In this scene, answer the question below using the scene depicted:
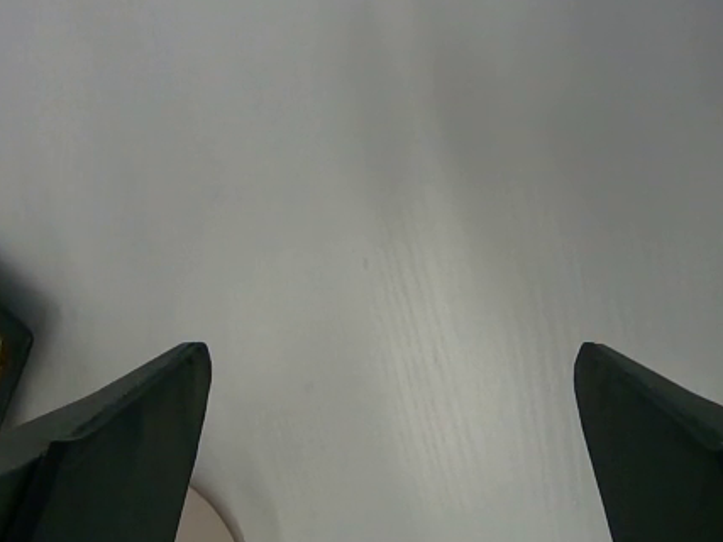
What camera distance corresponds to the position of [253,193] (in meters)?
0.301

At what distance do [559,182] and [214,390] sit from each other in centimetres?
19.6

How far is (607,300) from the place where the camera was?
0.247 m

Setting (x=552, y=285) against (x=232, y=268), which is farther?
(x=232, y=268)

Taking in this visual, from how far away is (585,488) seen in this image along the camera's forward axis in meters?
0.267

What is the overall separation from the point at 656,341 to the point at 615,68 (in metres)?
0.101

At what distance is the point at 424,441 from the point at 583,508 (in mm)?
72

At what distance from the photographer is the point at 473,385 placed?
0.911 ft

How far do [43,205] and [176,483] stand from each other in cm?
27.0

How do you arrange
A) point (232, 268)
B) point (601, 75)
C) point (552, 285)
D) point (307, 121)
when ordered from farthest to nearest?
point (232, 268)
point (307, 121)
point (552, 285)
point (601, 75)

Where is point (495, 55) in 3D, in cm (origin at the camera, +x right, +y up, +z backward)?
(5.0, 8.1, -24.5)

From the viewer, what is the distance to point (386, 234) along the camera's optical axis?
10.96 inches

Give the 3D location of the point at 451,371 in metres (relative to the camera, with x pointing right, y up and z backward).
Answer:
(0.038, -0.043, -0.280)

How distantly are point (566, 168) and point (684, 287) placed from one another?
61mm

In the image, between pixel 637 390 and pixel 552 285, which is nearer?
pixel 637 390

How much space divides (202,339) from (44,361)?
0.111 m

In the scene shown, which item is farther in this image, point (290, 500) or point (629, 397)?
point (290, 500)

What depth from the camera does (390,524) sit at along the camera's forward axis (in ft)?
1.015

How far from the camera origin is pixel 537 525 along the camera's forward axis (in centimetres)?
28.0

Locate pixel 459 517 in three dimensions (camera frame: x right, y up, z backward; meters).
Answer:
(0.044, -0.110, -0.294)

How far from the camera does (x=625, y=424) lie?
0.115 meters

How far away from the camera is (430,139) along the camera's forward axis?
0.262 m

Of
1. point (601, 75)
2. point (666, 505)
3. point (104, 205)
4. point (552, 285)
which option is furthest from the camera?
point (104, 205)
